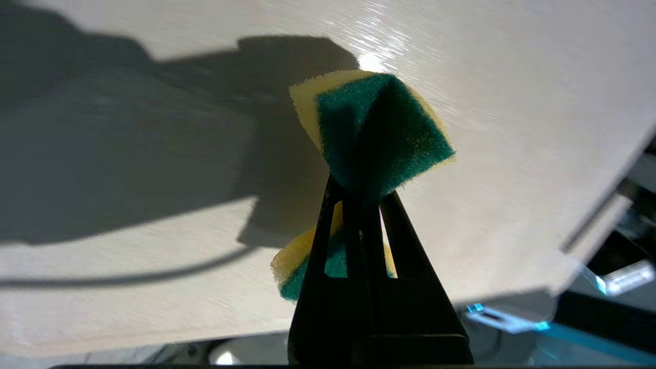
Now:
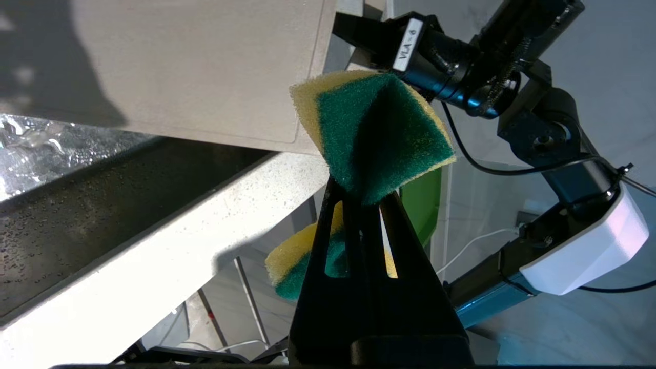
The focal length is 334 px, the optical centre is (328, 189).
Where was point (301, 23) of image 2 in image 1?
out of view
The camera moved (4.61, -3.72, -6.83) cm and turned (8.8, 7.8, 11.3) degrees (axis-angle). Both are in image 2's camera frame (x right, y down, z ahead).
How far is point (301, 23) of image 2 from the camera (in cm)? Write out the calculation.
Same point in image 1: out of view, so can't triangulate
Depth: about 30.5 cm
